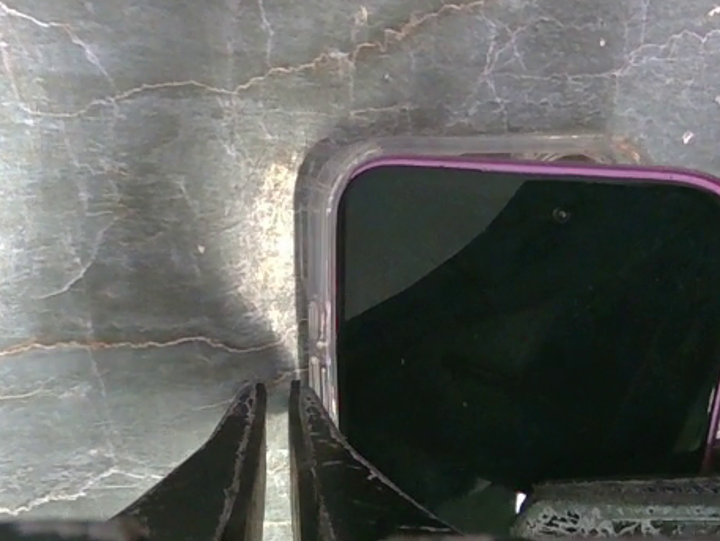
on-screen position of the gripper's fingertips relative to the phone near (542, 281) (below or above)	below
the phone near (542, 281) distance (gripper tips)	0.060 meters
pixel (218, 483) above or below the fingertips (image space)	below
